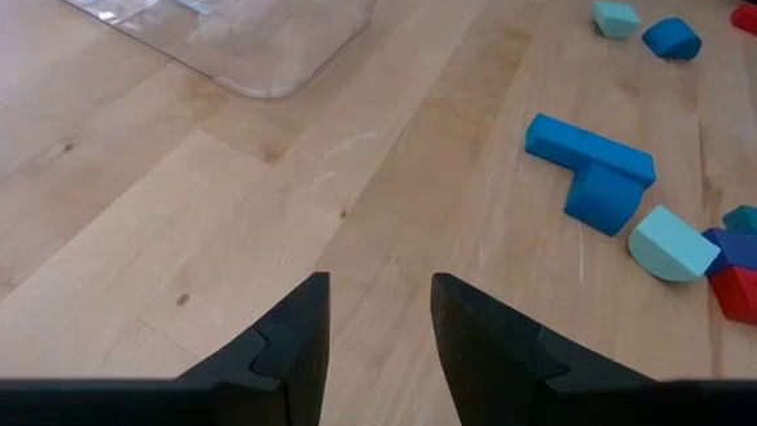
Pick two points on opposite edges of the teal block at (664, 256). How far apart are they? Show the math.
Physical size ≈ 3.3 cm
Edge pixels: (651, 274), (688, 225)
Size in pixels = √((688 − 651)² + (274 − 225)²) = 61 px
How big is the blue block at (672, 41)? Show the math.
Physical size ≈ 4.2 cm
Edge pixels: (655, 24), (690, 58)
Size in pixels = √((690 − 655)² + (58 − 24)²) = 49 px
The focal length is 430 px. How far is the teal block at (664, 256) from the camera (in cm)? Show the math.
Distance = focal length × physical size ÷ size in pixels = 430 × 3.3 ÷ 61 = 23.3 cm
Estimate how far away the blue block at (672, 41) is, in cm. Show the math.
Distance = focal length × physical size ÷ size in pixels = 430 × 4.2 ÷ 49 = 36.9 cm
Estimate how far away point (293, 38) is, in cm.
28.7
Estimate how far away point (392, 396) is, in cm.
16.8
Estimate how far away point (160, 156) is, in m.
0.214
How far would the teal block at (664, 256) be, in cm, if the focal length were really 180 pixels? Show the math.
Distance = focal length × physical size ÷ size in pixels = 180 × 3.3 ÷ 61 = 9.7 cm
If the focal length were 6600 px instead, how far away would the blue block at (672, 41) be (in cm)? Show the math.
Distance = focal length × physical size ÷ size in pixels = 6600 × 4.2 ÷ 49 = 565.7 cm
